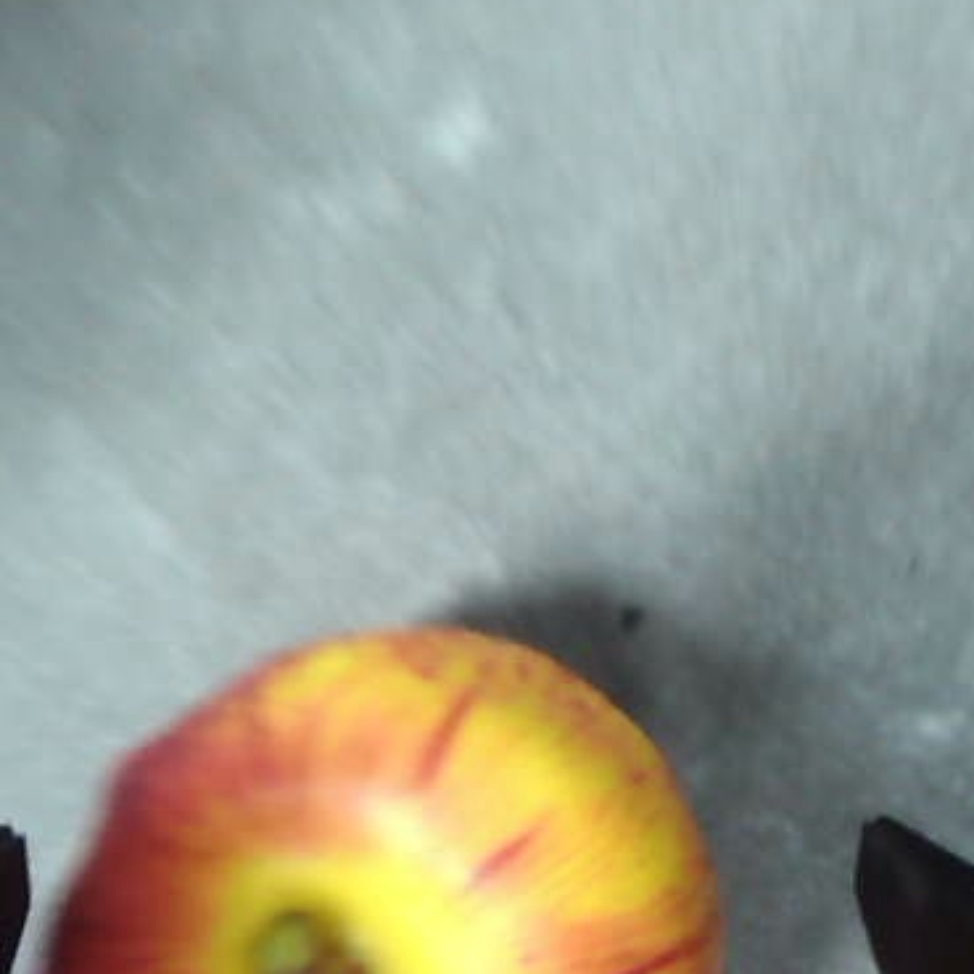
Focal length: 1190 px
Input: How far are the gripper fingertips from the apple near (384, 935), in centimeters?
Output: 2.1 centimeters
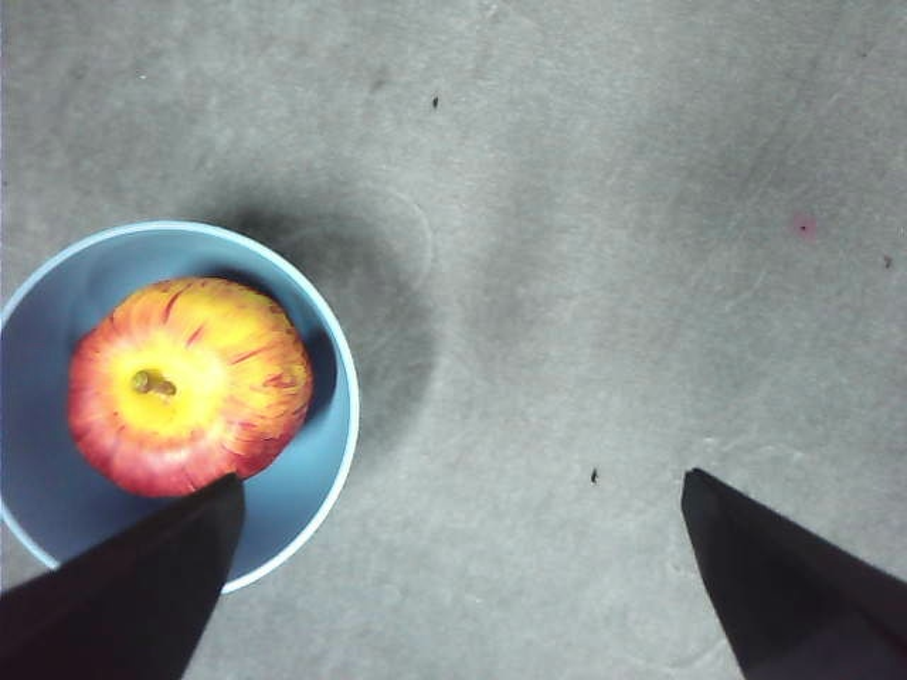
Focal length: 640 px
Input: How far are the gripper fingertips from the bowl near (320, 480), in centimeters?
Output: 10.4 centimeters
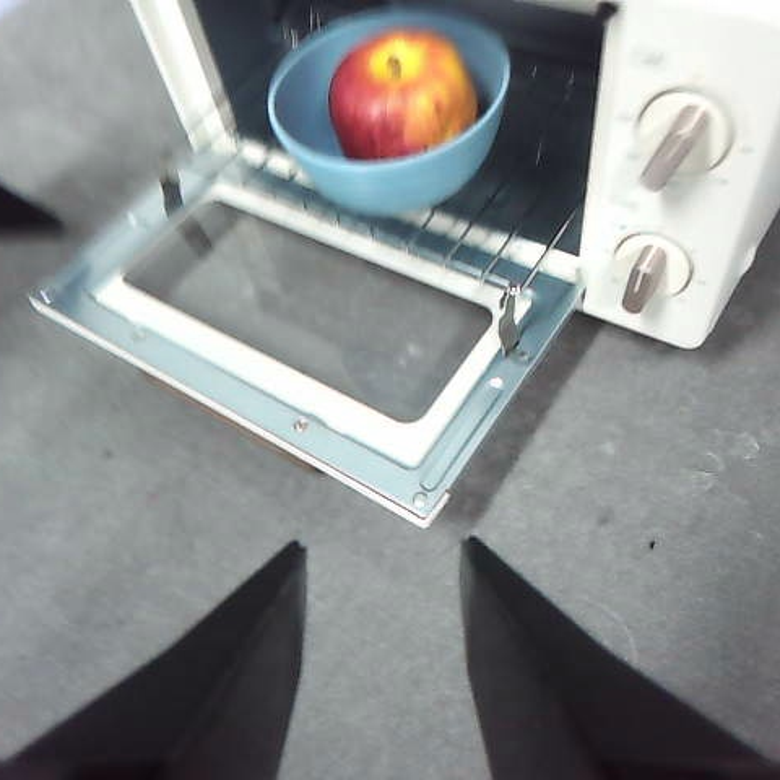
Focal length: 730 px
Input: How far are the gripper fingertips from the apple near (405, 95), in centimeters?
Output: 27.9 centimeters
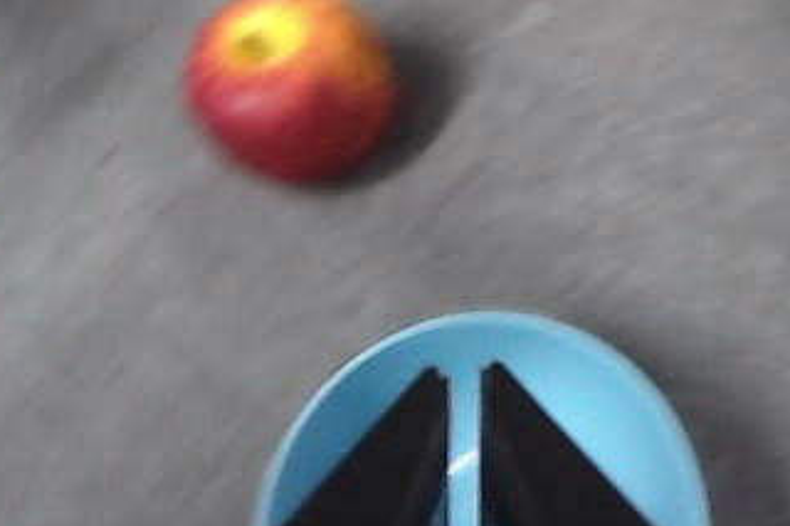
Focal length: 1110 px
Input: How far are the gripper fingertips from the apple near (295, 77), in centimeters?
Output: 27.8 centimeters
